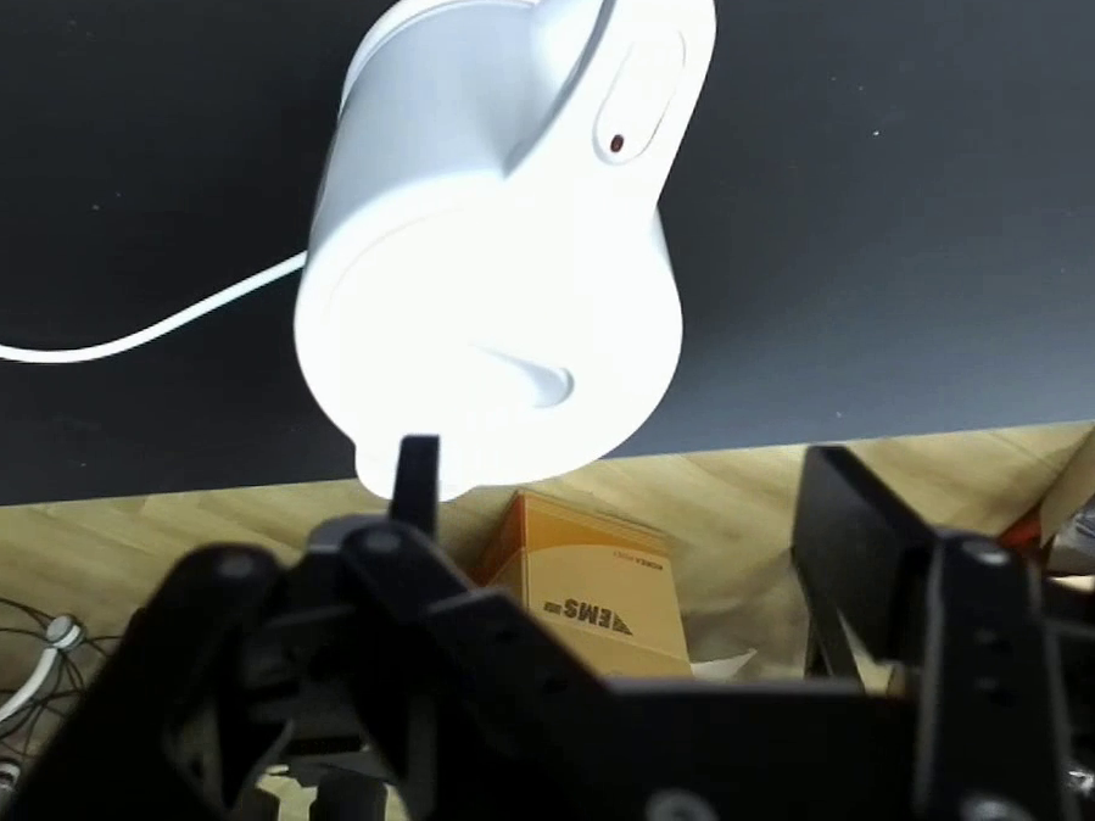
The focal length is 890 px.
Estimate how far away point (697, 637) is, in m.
2.005
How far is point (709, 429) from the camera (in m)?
0.544
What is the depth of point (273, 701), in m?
0.115
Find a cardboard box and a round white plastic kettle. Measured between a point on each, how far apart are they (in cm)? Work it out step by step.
Cardboard box: at (584, 567), depth ≈ 161.2 cm
Round white plastic kettle: at (491, 323), depth ≈ 27.1 cm
Offset in the image plane ≈ 40.3 cm
Depth offset = 161.2 − 27.1 = 134.1 cm
Distance = √(offset in the image plane² + depth offset²) = √(40.3² + 134.1²) = 140.0 cm
